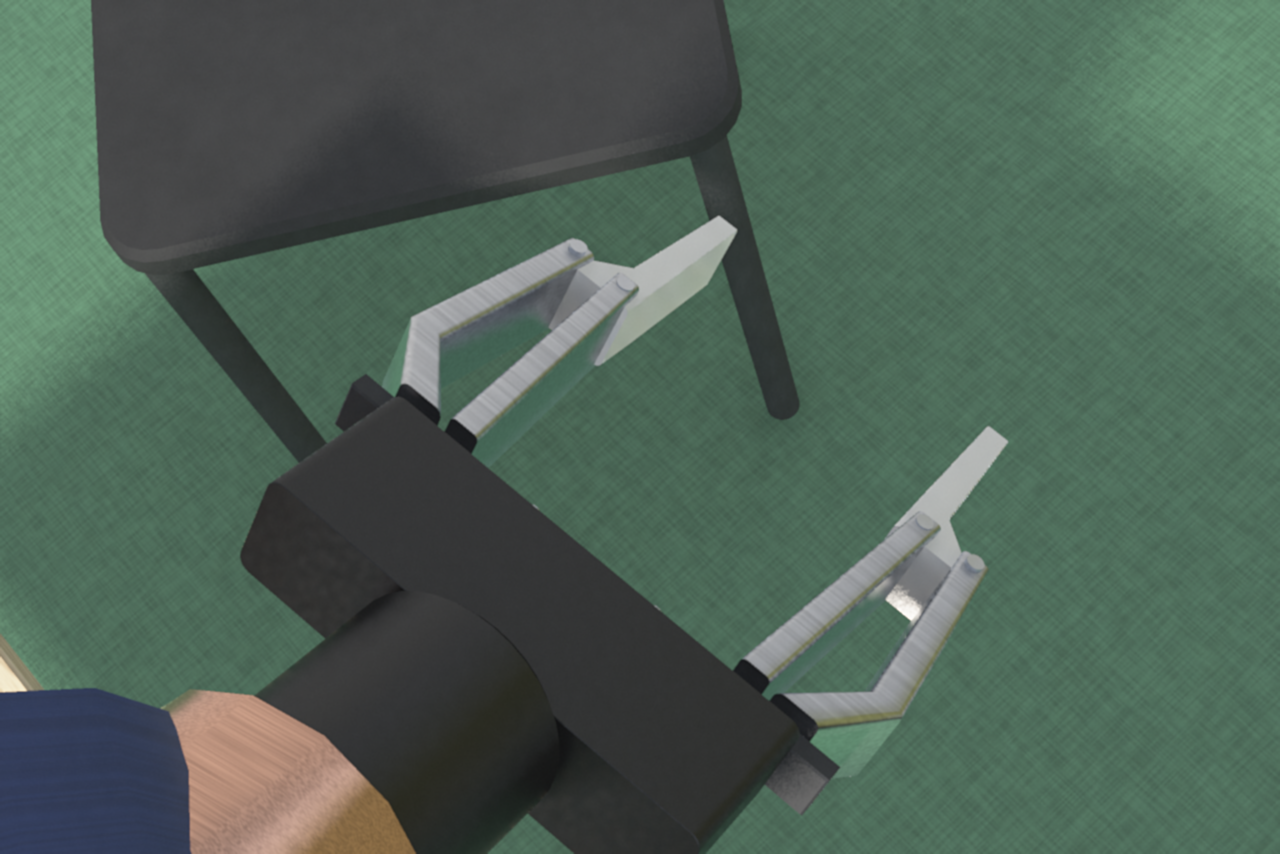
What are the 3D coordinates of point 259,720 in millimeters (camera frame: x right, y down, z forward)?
(-66, 51, 375)

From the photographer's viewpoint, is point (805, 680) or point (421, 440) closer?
point (421, 440)

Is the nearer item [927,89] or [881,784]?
[881,784]

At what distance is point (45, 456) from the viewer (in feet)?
6.313

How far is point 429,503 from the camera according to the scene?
450mm

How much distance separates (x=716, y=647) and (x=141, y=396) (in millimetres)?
580

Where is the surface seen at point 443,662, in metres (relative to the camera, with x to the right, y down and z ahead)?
(-0.037, 0.044, 0.407)

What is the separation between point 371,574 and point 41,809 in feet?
0.378

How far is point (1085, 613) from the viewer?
1692 mm

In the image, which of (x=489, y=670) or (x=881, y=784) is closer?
(x=489, y=670)

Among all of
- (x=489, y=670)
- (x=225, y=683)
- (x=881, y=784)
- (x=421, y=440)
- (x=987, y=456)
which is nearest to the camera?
(x=489, y=670)

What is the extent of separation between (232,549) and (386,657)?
1479 mm

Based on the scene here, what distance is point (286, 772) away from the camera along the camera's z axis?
0.366 metres

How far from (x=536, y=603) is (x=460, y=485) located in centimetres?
3.2

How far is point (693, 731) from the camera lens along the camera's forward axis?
43.6cm

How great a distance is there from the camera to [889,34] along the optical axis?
194.6 cm

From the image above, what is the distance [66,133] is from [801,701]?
174.8 cm

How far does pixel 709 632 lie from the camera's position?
5.716 feet

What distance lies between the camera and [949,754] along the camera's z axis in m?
1.666

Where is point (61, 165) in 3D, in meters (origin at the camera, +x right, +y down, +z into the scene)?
(-0.549, -0.248, 2.054)

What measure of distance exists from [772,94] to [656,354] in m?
0.273

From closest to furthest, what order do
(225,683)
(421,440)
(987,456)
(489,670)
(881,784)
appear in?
(489,670) → (421,440) → (987,456) → (881,784) → (225,683)

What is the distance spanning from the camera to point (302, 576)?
447mm
